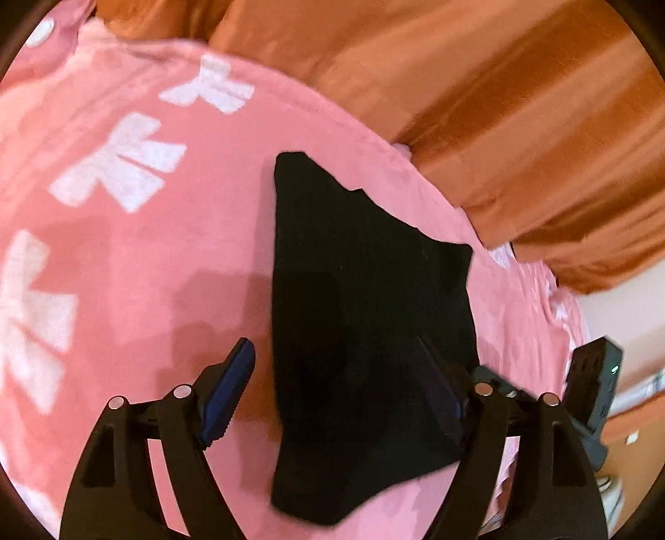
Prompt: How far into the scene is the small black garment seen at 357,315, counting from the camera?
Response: approximately 18 cm

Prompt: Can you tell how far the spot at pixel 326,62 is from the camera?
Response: approximately 24 cm

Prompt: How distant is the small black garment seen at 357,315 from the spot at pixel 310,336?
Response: approximately 4 cm

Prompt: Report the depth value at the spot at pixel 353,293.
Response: approximately 18 cm

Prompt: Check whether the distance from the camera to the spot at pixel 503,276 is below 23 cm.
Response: no

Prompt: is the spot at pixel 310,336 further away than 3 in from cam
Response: yes

